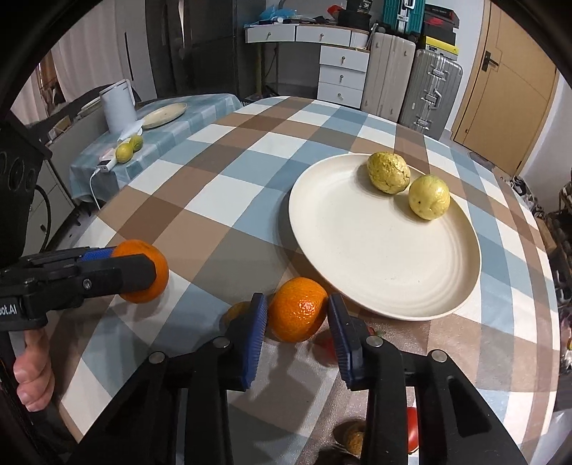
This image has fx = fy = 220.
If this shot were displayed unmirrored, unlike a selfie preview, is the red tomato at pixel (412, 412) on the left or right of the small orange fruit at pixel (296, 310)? right
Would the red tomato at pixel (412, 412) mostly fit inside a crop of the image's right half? yes
